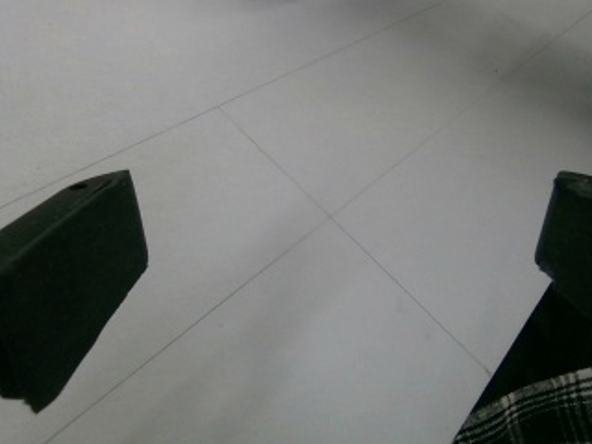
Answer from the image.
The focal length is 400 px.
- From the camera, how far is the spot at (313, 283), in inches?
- 7.4 in
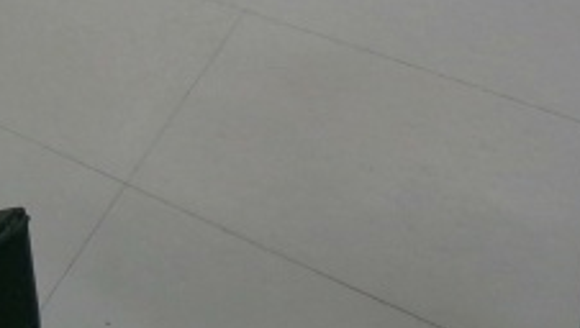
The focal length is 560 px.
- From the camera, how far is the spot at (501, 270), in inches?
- 7.2 in
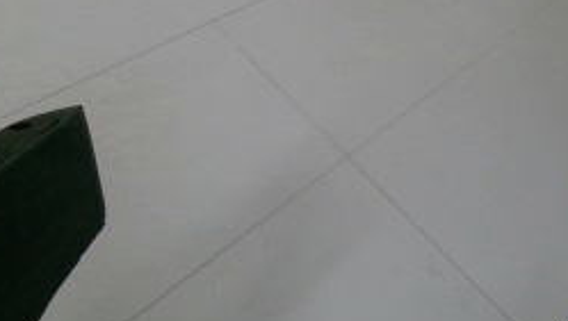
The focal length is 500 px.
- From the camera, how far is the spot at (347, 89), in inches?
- 9.1 in
